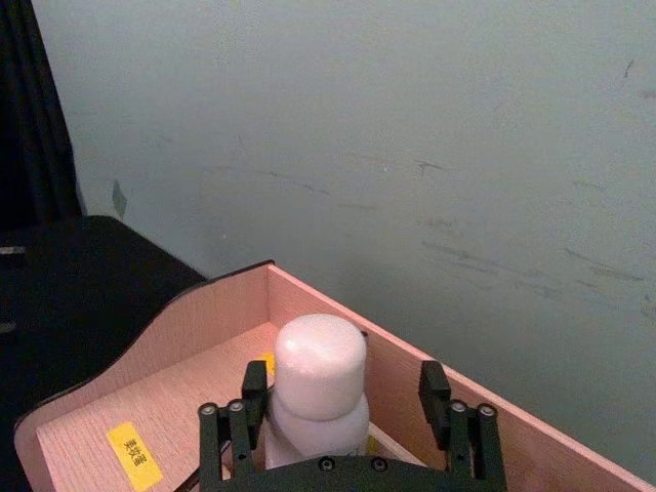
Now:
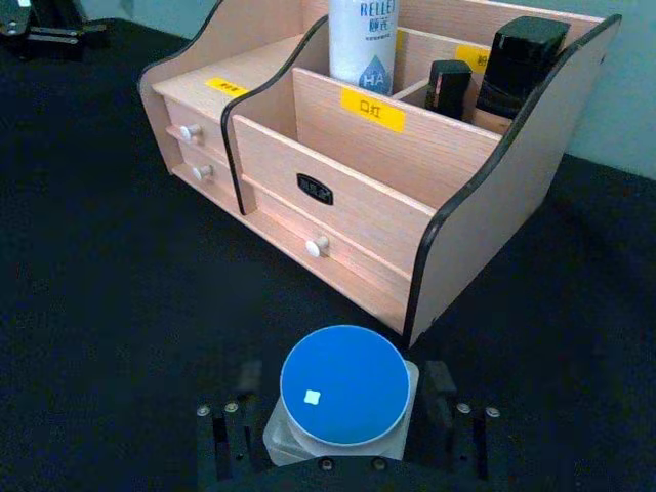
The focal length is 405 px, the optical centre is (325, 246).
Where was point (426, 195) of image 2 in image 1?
out of view
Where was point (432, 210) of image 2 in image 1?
out of view
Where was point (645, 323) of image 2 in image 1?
out of view
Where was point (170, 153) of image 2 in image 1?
out of view
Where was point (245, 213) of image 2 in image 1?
out of view
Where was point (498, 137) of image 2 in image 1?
out of view
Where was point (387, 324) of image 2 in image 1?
out of view
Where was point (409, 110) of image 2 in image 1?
out of view
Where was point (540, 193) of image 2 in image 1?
out of view
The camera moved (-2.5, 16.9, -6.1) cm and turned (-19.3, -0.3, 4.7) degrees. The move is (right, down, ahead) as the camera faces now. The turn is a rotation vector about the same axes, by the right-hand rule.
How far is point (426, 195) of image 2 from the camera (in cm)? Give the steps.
Match in image 1: out of view, so can't triangulate
Depth by eye ≈ 25.8 cm
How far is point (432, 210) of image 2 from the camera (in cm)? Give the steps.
Match in image 1: out of view, so can't triangulate
Depth by eye ≈ 18.8 cm
